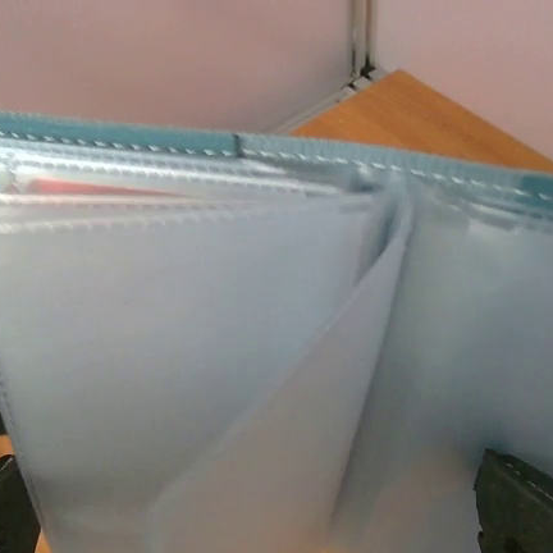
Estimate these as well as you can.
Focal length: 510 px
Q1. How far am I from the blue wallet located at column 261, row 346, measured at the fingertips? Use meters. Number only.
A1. 0.027

